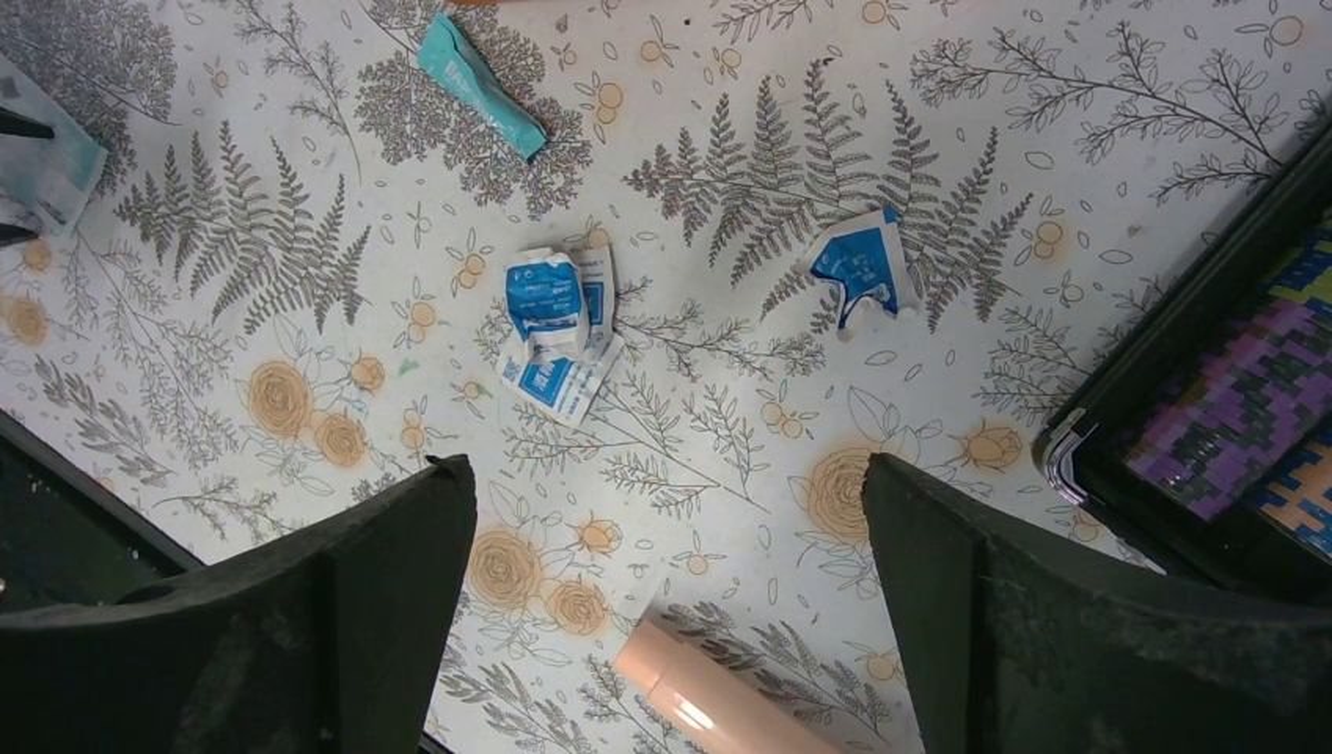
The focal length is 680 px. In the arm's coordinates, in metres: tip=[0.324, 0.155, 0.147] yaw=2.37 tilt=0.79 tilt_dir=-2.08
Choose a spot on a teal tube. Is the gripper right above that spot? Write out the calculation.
Teal tube: pixel (479, 66)
Going straight down, the gripper lands at: (759, 388)
Offset right in the image ~ -0.120 m
Offset up in the image ~ 0.138 m
Image right, in the arm's axes = (cos(yaw), sin(yaw)) = (cos(2.37), sin(2.37)) = (-0.717, 0.697)
Image up, in the arm's axes = (-sin(yaw), cos(yaw)) = (-0.697, -0.717)
Move = offset right * image right + offset up * image up = -0.120 * (-0.717, 0.697) + 0.138 * (-0.697, -0.717) = (-0.010, -0.183) m
Goal = tip + move = (0.324, 0.155) + (-0.010, -0.183) = (0.314, -0.028) m
Distance to move = sqrt((-0.010)**2 + (-0.183)**2) = 0.183 m
Lined up (within 0.02 m)? 0.183 >= 0.02, so no
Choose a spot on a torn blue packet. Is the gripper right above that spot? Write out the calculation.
Torn blue packet: pixel (861, 264)
Going straight down, the gripper lands at: (759, 388)
Offset right in the image ~ 0.040 m
Offset up in the image ~ 0.050 m
Image right, in the arm's axes = (cos(yaw), sin(yaw)) = (cos(2.37), sin(2.37)) = (-0.717, 0.697)
Image up, in the arm's axes = (-sin(yaw), cos(yaw)) = (-0.697, -0.717)
Move = offset right * image right + offset up * image up = 0.040 * (-0.717, 0.697) + 0.050 * (-0.697, -0.717) = (-0.064, -0.008) m
Goal = tip + move = (0.324, 0.155) + (-0.064, -0.008) = (0.260, 0.147) m
Distance to move = sqrt((-0.064)**2 + (-0.008)**2) = 0.064 m
Lined up (within 0.02 m)? 0.064 >= 0.02, so no
